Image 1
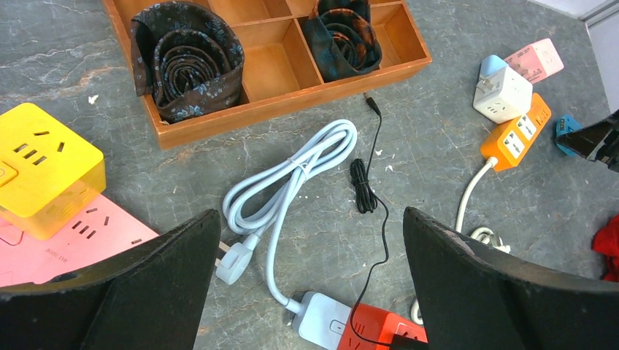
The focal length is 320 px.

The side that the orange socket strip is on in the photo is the right.
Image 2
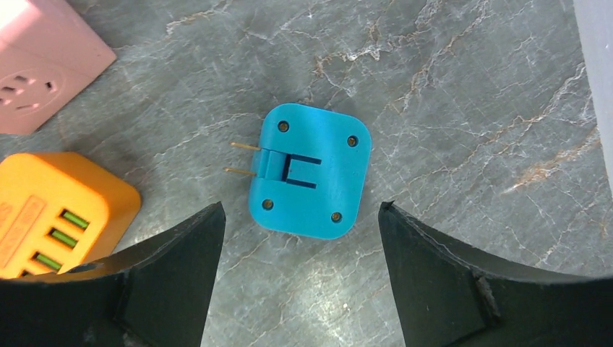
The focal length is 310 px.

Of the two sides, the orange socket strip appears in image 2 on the left.
